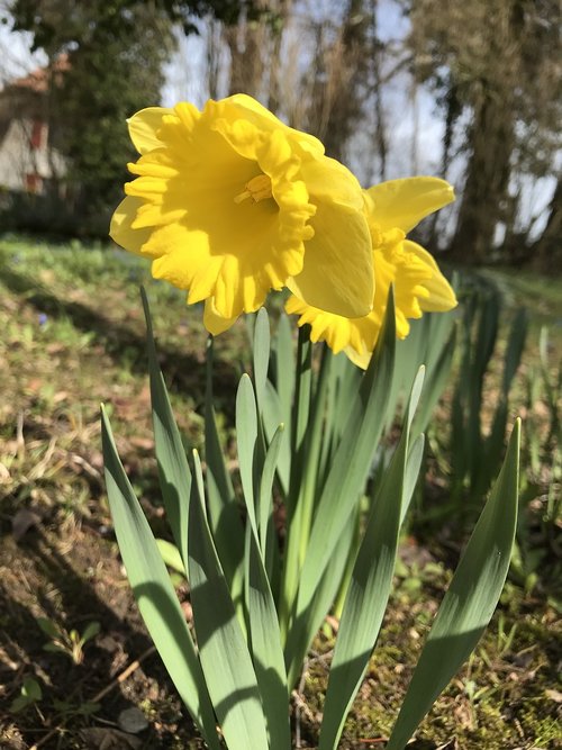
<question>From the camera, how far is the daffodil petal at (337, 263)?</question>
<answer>33.9 centimeters.</answer>
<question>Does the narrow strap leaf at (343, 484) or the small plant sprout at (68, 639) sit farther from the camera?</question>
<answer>The small plant sprout.</answer>
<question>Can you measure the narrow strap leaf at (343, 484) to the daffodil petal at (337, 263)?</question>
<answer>10.5 centimeters.</answer>
